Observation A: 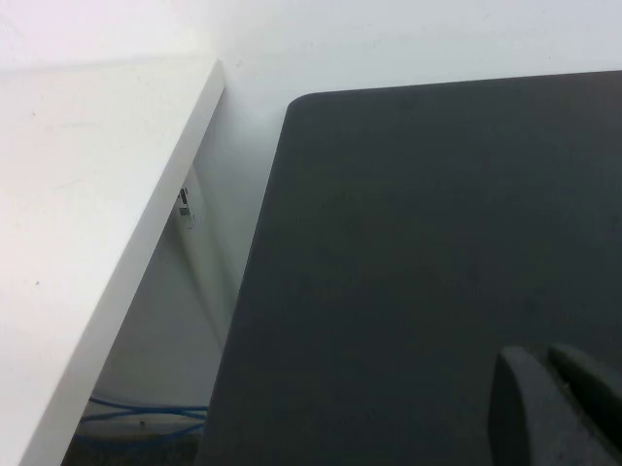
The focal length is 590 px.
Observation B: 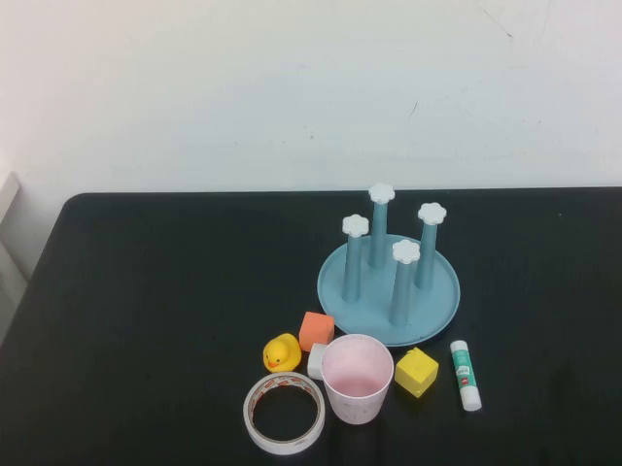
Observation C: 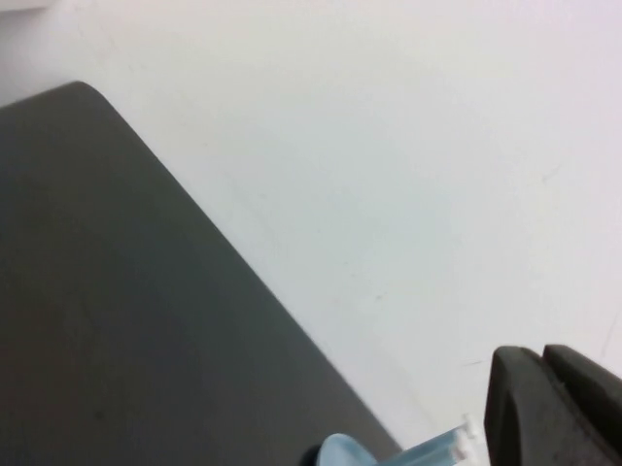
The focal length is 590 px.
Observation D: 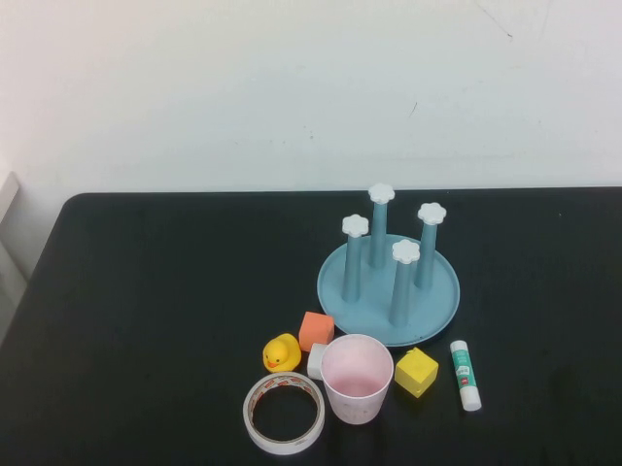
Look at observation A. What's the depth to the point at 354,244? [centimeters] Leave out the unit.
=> 44.8
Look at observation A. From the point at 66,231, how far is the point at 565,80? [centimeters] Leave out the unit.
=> 48.9
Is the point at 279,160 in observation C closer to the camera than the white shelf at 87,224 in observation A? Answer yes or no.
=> no
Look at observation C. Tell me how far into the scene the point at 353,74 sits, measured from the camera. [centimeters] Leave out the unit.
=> 56.7
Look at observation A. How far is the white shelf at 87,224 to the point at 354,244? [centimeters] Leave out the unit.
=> 19.4
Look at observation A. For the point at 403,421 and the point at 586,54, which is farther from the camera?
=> point at 586,54
